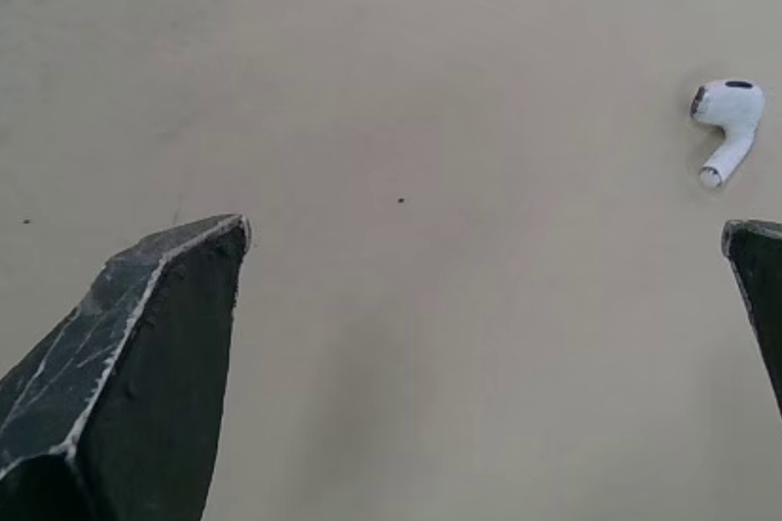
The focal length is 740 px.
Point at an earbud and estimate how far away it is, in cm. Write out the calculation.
Location: (728, 105)
Endpoints: (728, 80), (728, 177)
Size in the image = 177 - 80 = 97 px
Actual size ~ 2.4 cm
Distance = focal length * actual size / size in the image = 740 * 2.4 / 97 = 18.3 cm
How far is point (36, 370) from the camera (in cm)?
6.3
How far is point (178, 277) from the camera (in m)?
0.079
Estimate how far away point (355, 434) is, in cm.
12.4
